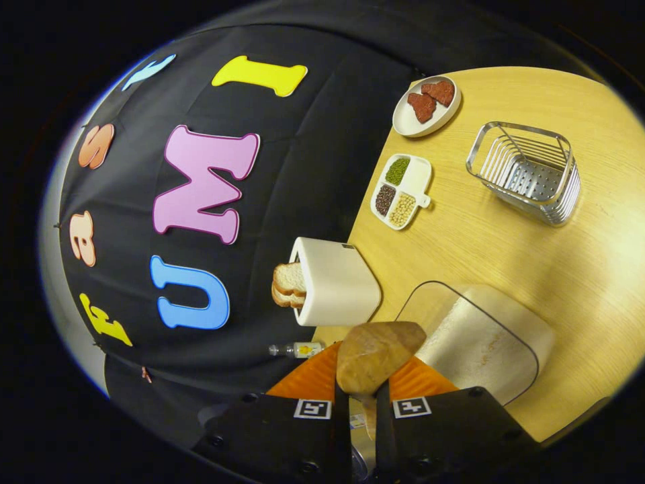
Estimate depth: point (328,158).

64.9 centimeters

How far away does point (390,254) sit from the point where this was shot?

45.5 centimeters

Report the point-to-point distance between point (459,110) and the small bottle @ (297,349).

86.2 centimeters

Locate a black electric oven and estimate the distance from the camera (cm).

no black electric oven in view

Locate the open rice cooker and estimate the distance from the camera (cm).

no open rice cooker in this image

